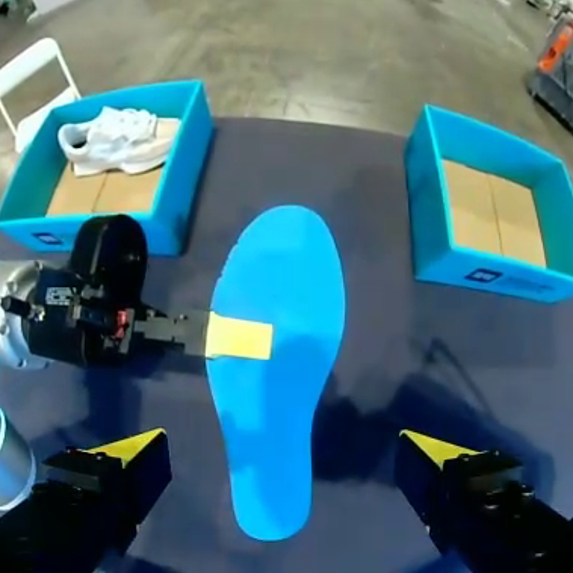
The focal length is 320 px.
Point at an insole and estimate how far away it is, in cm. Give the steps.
Pixel: (281, 280)
Edge pixels: (207, 367), (327, 376)
Size in the image = sqrt((327 - 207)^2 + (376 - 367)^2) = 120 px
True size ≈ 7.7 cm
Distance from the camera = focal length * true size / size in the image = 320 * 7.7 / 120 = 20.5 cm
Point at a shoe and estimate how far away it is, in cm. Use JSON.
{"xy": [130, 141], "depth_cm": 47.6}
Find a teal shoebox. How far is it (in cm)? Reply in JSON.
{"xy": [194, 133], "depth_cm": 46.7}
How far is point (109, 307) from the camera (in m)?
0.17
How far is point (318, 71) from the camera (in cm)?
159.2
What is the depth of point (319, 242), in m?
0.21
